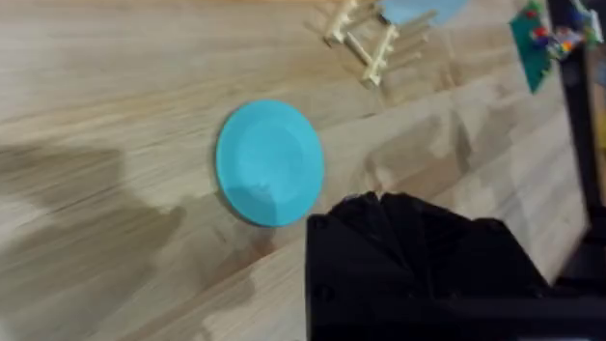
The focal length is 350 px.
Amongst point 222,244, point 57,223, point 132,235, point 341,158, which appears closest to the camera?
point 57,223

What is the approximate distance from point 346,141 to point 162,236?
0.711 ft

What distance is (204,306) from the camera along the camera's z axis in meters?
0.271

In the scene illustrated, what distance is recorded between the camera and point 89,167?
9.20 inches

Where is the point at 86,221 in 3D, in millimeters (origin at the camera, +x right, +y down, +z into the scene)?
(-143, 34, 229)

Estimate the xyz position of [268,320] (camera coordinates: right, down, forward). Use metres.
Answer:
(-0.030, 0.131, 0.306)

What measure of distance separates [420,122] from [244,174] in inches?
11.23

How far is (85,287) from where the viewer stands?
0.224 metres

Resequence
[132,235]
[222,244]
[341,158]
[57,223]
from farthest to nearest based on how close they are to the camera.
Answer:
[341,158] → [222,244] → [132,235] → [57,223]

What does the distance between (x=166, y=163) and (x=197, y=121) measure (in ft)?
0.143

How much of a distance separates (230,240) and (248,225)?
0.021 meters

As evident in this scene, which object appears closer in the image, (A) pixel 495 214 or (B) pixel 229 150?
(B) pixel 229 150

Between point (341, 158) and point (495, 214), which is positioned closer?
point (341, 158)

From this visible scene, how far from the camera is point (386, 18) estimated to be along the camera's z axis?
44.0cm

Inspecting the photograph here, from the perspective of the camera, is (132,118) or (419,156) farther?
(419,156)

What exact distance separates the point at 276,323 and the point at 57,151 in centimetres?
21.8

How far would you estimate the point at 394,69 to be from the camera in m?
0.451

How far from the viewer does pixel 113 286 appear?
234mm

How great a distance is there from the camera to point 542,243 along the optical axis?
0.718 metres

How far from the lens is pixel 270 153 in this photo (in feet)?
1.052

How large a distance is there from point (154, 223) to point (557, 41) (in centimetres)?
85.8

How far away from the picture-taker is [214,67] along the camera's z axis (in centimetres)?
30.0

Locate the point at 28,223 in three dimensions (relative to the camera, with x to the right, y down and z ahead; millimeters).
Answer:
(-166, 32, 210)
